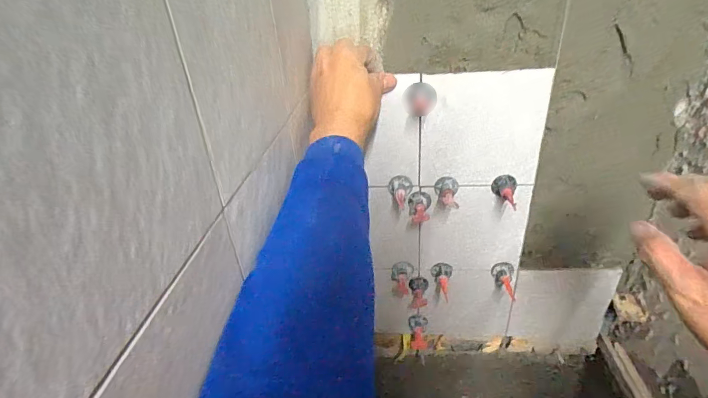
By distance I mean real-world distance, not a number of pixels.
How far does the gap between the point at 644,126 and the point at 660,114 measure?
22 millimetres

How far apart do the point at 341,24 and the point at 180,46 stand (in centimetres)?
31.3

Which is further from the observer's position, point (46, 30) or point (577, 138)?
point (577, 138)

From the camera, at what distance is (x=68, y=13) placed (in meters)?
0.12

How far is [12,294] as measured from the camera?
0.10 metres

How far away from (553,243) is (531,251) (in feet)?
0.11

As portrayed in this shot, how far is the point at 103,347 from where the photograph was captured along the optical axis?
0.13m

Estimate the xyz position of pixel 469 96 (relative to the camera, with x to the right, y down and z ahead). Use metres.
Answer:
(0.140, -0.124, 0.460)

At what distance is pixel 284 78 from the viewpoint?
33.4 cm

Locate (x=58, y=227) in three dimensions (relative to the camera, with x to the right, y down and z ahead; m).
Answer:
(-0.085, 0.008, 0.110)

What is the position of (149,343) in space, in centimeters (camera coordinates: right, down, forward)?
(-8.1, 5.7, 15.0)

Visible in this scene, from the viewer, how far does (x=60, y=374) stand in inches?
4.35

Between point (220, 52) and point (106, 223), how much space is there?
0.411 feet

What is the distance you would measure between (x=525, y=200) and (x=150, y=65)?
1.599 feet

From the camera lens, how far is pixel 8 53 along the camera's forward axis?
0.318 feet

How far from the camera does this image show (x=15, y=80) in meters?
0.10

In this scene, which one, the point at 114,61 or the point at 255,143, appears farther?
the point at 255,143

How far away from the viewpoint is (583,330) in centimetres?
64.8

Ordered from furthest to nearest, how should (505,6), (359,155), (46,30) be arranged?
1. (505,6)
2. (359,155)
3. (46,30)

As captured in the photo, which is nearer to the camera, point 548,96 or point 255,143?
point 255,143

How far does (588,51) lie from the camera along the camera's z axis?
0.45m

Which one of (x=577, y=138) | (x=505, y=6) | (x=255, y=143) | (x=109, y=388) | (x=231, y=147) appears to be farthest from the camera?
(x=577, y=138)

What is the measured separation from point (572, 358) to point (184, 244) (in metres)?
0.79
